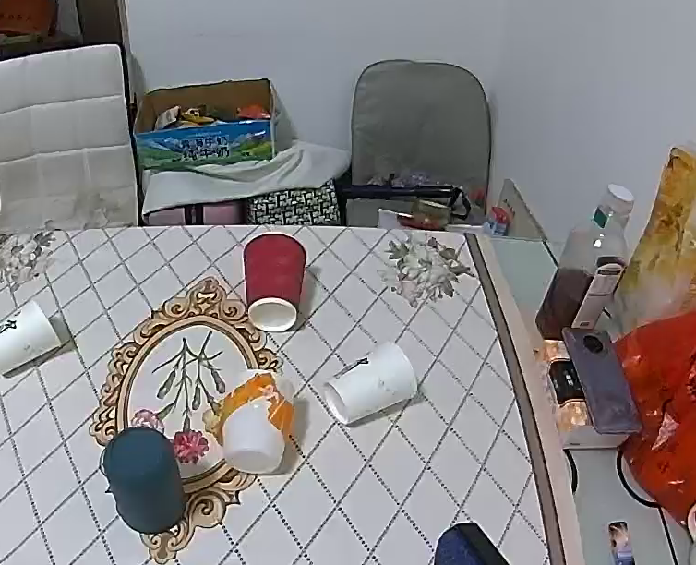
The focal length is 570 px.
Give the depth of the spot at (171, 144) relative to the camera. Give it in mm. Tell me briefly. Close to 1221 millimeters.
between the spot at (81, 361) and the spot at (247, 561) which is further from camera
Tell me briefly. The spot at (81, 361) is further.
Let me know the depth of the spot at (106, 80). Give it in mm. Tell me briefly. Its depth is about 1159 millimeters.
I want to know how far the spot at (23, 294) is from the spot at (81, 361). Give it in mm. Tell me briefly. I get 167 millimeters.
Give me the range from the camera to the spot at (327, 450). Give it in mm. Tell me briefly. Estimated at 622 millimeters.
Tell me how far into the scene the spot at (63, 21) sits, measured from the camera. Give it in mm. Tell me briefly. Roughly 3314 millimeters from the viewpoint.
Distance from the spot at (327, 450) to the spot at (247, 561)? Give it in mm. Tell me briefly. Estimated: 158 millimeters.
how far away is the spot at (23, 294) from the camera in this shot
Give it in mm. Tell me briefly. It's 718 millimeters away.
